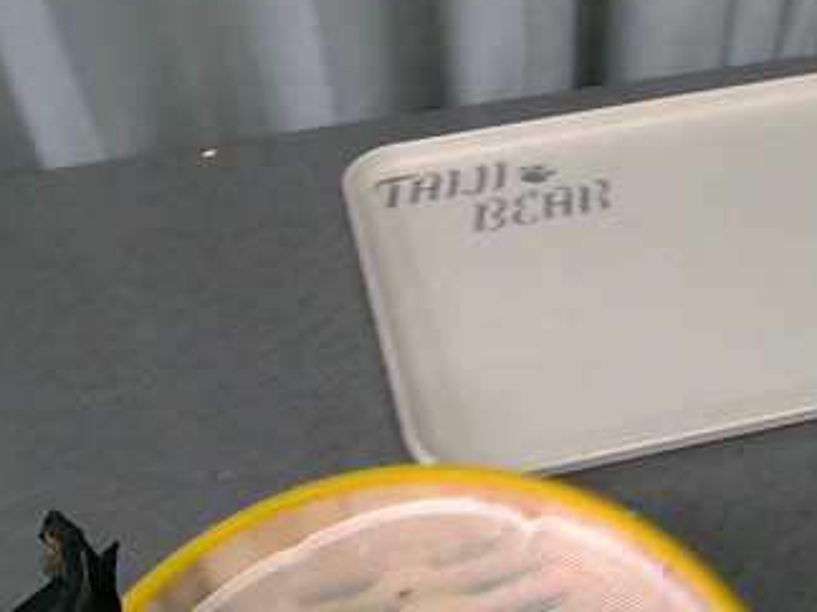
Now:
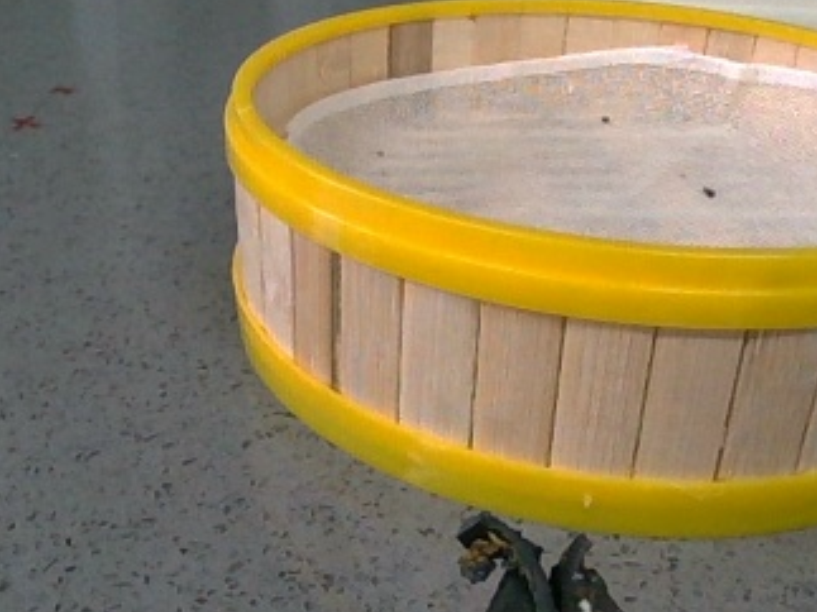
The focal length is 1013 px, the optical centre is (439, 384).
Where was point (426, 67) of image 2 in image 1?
[208, 590]
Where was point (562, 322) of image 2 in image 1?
out of view
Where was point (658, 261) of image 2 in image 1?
out of view
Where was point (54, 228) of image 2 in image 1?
out of view
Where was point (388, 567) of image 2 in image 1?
out of view
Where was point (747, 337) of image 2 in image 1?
out of view
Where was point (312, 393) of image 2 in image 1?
out of view
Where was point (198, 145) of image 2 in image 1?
out of view
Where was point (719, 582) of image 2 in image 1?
out of view
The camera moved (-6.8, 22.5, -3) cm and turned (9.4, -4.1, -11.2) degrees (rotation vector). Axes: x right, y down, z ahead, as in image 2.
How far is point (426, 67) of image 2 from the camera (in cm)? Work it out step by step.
In image 1: (208, 590)
Lens distortion: small
Corrected for the turn = (208, 590) rotated by (-9.4, 4.1, 11.2) degrees = (221, 721)
Shift in y = 721 - 67 = 654 px
Pixels from centre = 721 - 384 = 337 px
Depth = (focal length * move down - pixels from centre * move ahead) / shift = (1013 * 22.5 - 337 * (-3)) / 654 = (22792.5 - (-1011)) / 654 = 23803.5 / 654 = 36.4 cm
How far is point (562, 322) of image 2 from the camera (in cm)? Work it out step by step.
In image 1: out of view, so can't triangulate
Estimated depth ~ 19.9 cm
